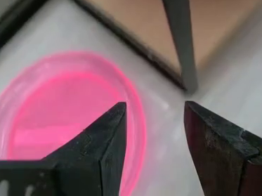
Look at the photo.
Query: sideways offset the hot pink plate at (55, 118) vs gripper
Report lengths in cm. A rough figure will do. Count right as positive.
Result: -9
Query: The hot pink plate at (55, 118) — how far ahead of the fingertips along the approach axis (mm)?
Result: 98
